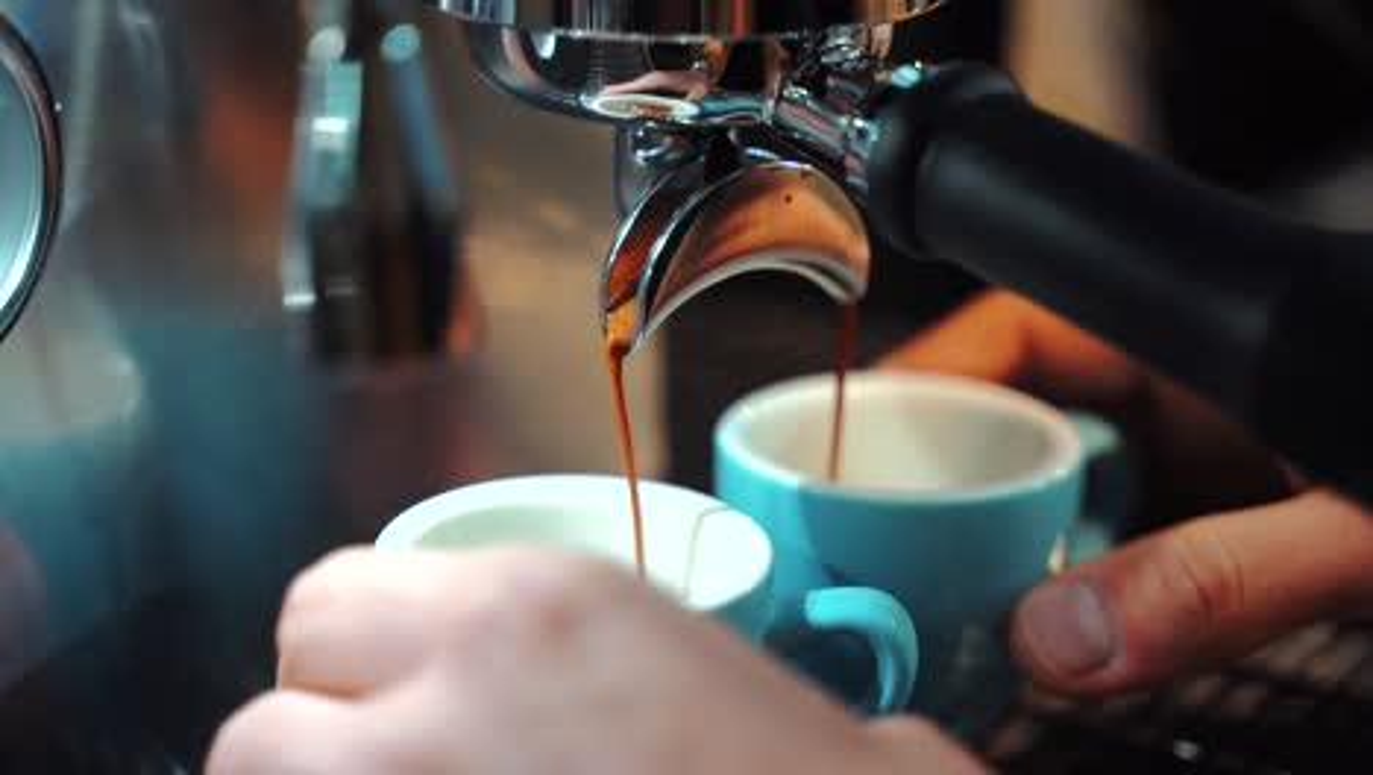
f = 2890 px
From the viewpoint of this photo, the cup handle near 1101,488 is 58.4 centimetres away.
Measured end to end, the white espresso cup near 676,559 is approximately 8.5 centimetres.
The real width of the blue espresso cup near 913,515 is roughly 6.2 centimetres.
